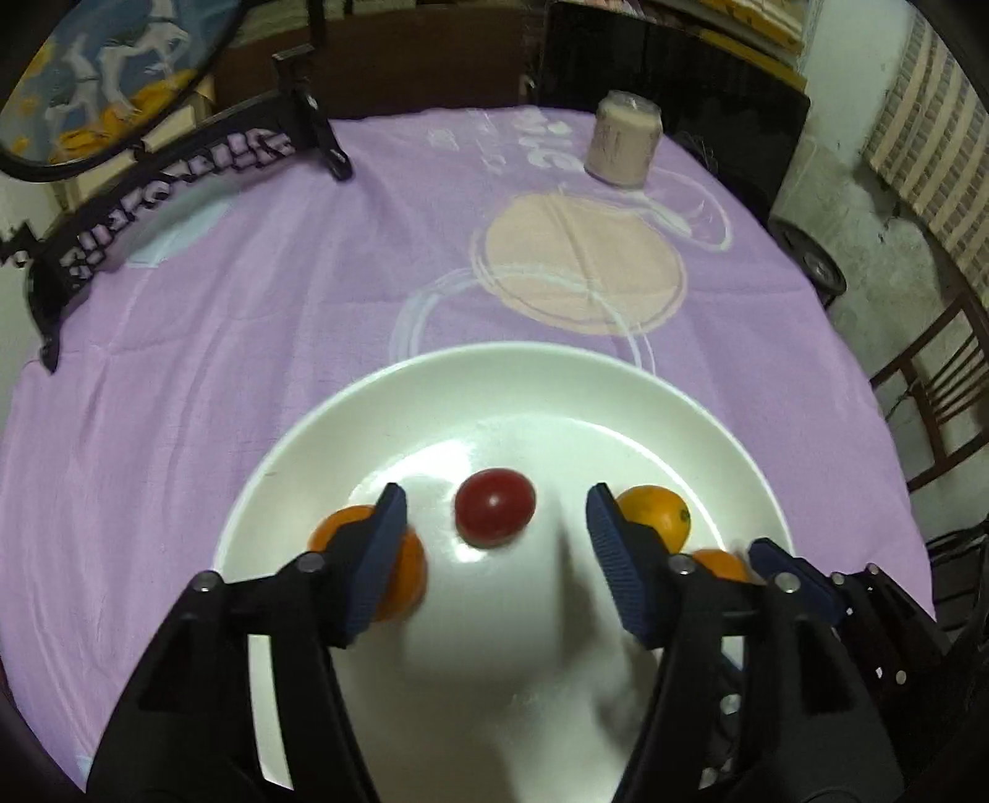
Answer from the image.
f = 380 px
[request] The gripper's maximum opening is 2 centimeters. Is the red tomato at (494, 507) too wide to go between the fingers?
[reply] Yes
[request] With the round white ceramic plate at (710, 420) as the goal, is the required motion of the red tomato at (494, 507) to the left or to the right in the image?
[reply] Right
